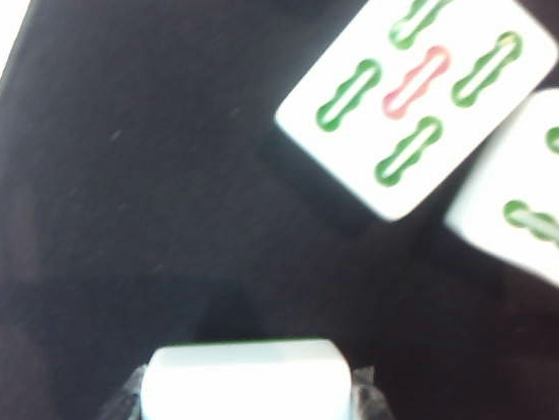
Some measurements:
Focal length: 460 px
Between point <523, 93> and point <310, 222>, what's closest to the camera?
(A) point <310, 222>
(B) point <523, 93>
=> (B)
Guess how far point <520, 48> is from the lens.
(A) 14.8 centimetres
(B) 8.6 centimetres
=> (B)
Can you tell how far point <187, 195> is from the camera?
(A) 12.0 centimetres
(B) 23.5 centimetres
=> (A)
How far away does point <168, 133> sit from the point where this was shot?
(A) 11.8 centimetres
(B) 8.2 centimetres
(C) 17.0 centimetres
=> (A)
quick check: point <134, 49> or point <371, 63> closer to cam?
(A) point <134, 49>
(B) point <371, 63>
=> (B)
